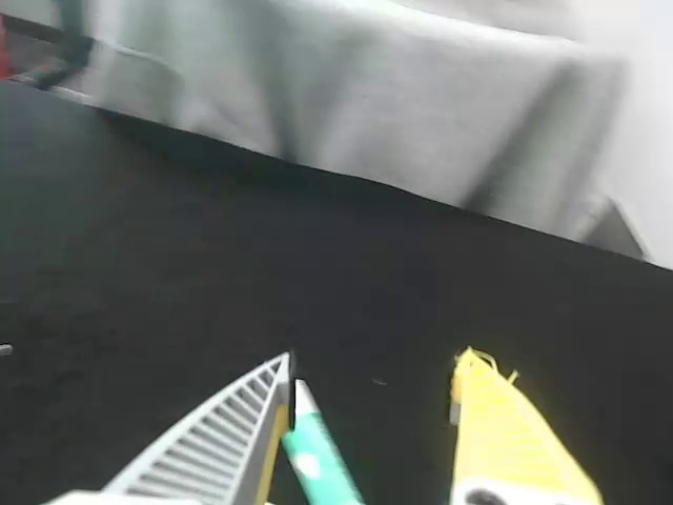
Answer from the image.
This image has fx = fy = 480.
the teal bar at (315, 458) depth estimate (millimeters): 227
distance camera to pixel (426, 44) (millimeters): 390
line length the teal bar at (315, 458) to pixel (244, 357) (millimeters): 74
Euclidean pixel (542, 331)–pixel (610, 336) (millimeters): 58
